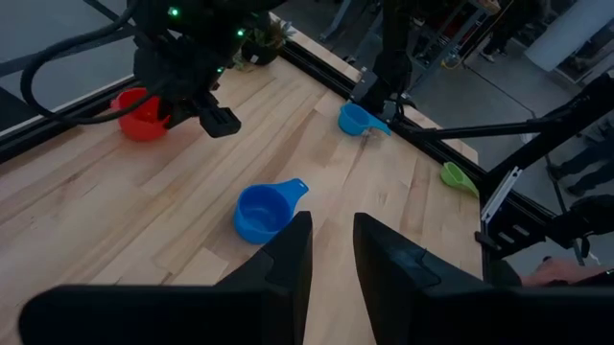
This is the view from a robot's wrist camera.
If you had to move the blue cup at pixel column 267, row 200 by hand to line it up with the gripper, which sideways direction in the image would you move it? Right
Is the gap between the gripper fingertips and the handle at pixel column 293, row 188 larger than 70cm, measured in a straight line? No
